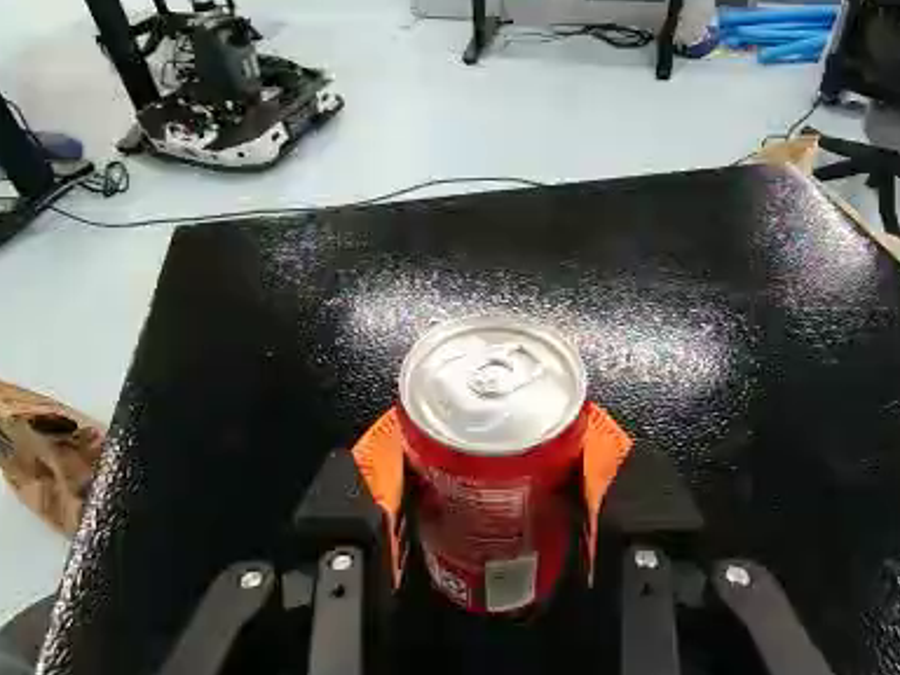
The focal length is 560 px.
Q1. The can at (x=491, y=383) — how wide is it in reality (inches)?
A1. Maybe 1.9 inches.

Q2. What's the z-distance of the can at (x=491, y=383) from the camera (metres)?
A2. The can at (x=491, y=383) sits about 0.166 metres away.

